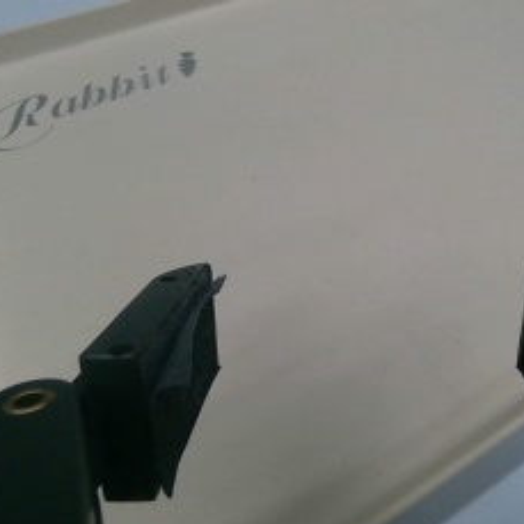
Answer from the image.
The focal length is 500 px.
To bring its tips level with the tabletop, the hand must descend 5 centimetres.
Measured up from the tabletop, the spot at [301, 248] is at 0 centimetres.
